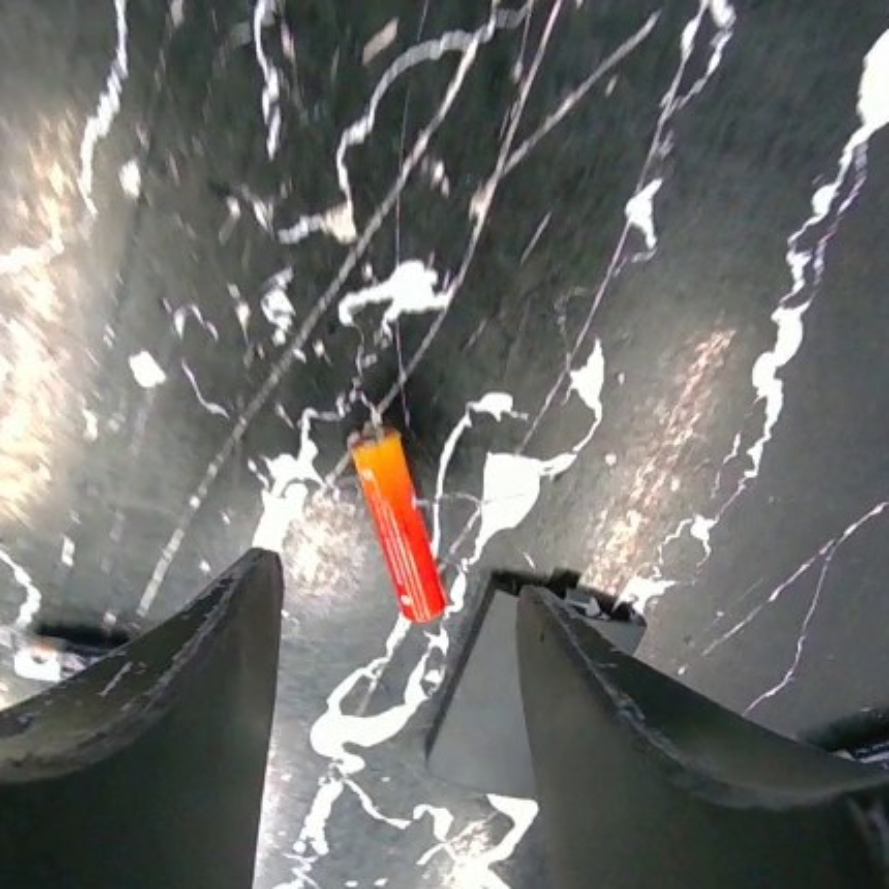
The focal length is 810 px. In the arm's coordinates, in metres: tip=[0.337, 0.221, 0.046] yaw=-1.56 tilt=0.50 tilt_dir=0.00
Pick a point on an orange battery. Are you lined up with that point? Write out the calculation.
Orange battery: at (377, 449)
Going straight down, the gripper lands at: (395, 553)
Error right in the picture ≈ -0.004 m
Error up in the picture ≈ 0.023 m
Picture right, in the arm's axes = (cos(yaw), sin(yaw)) = (cos(-1.56), sin(-1.56)) = (0.011, -1.000)
Picture up, in the arm's axes = (-sin(yaw), cos(yaw)) = (1.000, 0.011)
Move = error right · picture right + error up · picture up = -0.004 · (0.011, -1.000) + 0.023 · (1.000, 0.011) = (0.023, 0.004) m
Target = tip + move = (0.337, 0.221) + (0.023, 0.004) = (0.360, 0.225) m
Length of the move = √(0.023² + 0.004²) = 0.023 m
Lined up (within 0.02 m)? 0.023 ≥ 0.02, so no
